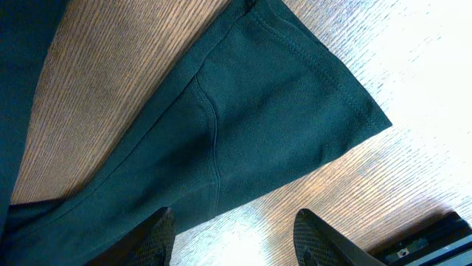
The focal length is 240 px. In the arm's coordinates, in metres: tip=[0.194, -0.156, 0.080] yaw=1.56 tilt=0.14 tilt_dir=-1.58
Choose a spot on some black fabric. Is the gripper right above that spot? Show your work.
Black fabric: at (259, 109)
Spot straight below the gripper: (251, 129)
Error right in the picture ≈ 0.006 m
Error up in the picture ≈ 0.015 m
Picture right, in the arm's axes = (cos(yaw), sin(yaw)) = (cos(1.56), sin(1.56)) = (0.011, 1.000)
Picture up, in the arm's axes = (-sin(yaw), cos(yaw)) = (-1.000, 0.011)
Move = error right × picture right + error up × picture up = 0.006 × (0.011, 1.000) + 0.015 × (-1.000, 0.011) = (-0.015, 0.006) m
Target = tip + move = (0.194, -0.156) + (-0.015, 0.006) = (0.179, -0.150) m
Length of the move = √((-0.015)² + 0.006²) = 0.016 m
Lined up (within 0.02 m)? 0.016 < 0.02, so yes
